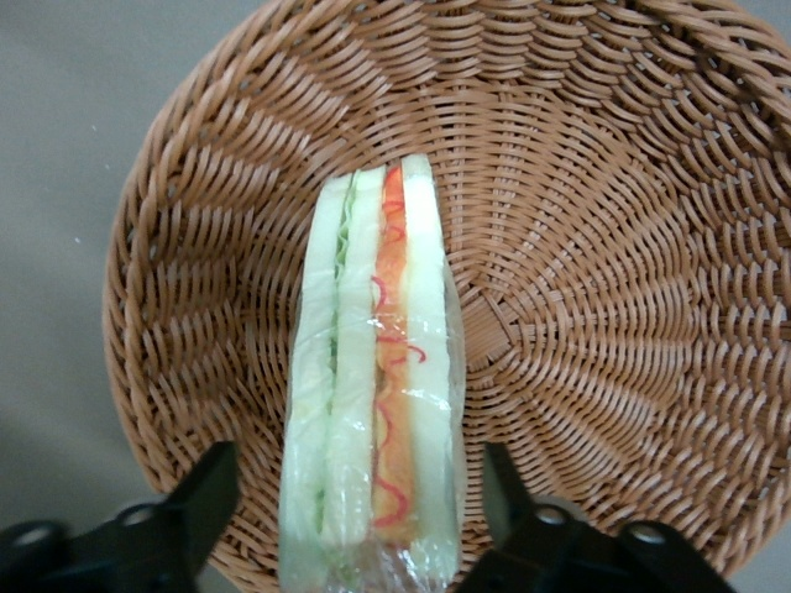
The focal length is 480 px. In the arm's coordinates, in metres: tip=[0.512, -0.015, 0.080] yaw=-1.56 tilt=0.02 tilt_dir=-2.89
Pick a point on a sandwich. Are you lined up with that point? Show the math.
Sandwich: pixel (371, 371)
Where the gripper would land: (363, 456)
Offset right in the picture ≈ 0.004 m
Offset up in the picture ≈ 0.036 m
Picture right, in the arm's axes = (cos(yaw), sin(yaw)) = (cos(-1.56), sin(-1.56)) = (0.011, -1.000)
Picture up, in the arm's axes = (-sin(yaw), cos(yaw)) = (1.000, 0.011)
Move = offset right × picture right + offset up × picture up = 0.004 × (0.011, -1.000) + 0.036 × (1.000, 0.011) = (0.036, -0.004) m
Goal = tip + move = (0.512, -0.015) + (0.036, -0.004) = (0.548, -0.019) m
Length of the move = √(0.036² + (-0.004)²) = 0.036 m
Lined up (within 0.02 m)? 0.036 ≥ 0.02, so no
